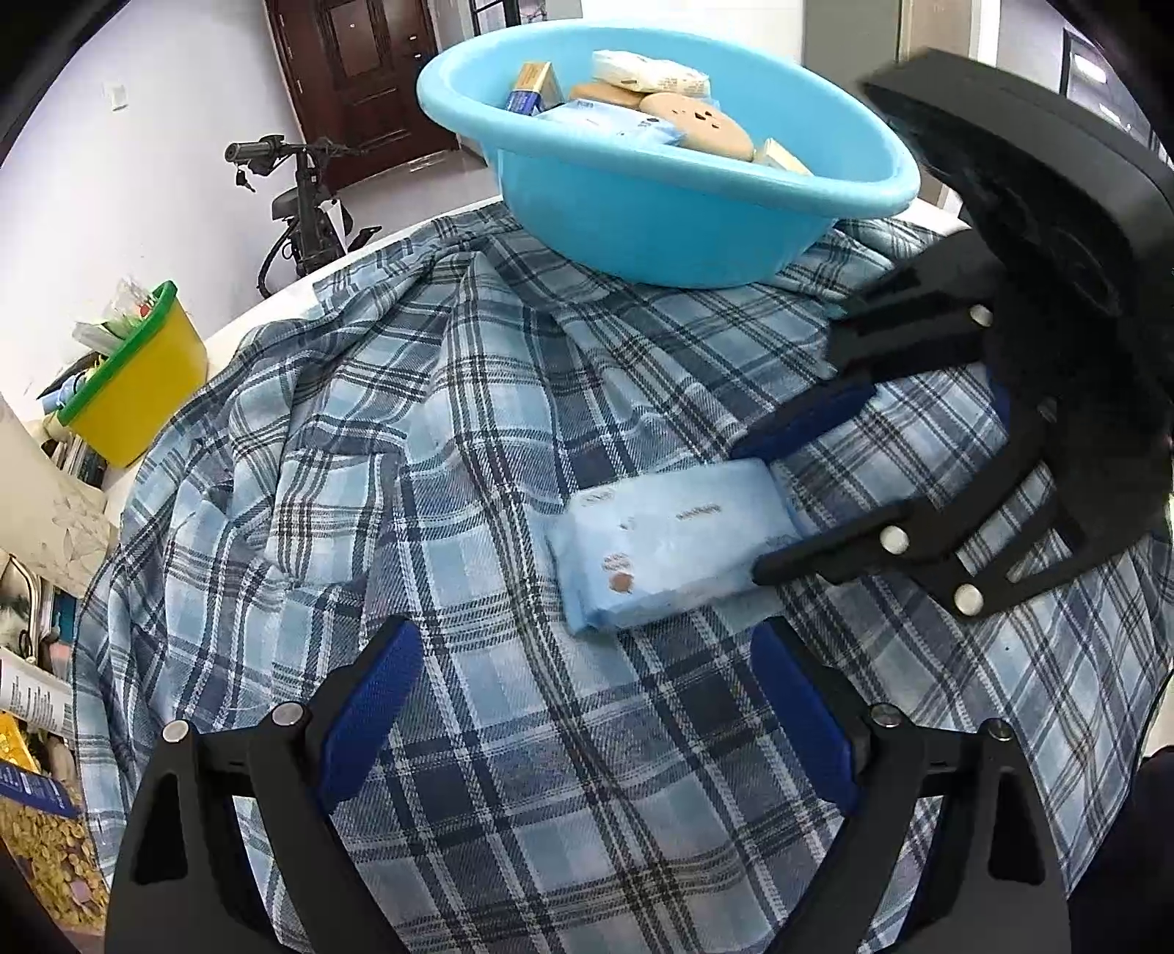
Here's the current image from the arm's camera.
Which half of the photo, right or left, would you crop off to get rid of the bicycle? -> left
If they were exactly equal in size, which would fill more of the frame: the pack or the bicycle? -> the pack
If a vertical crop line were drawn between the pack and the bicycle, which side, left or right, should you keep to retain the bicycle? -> left
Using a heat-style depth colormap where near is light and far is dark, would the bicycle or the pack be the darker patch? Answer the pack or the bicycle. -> the bicycle
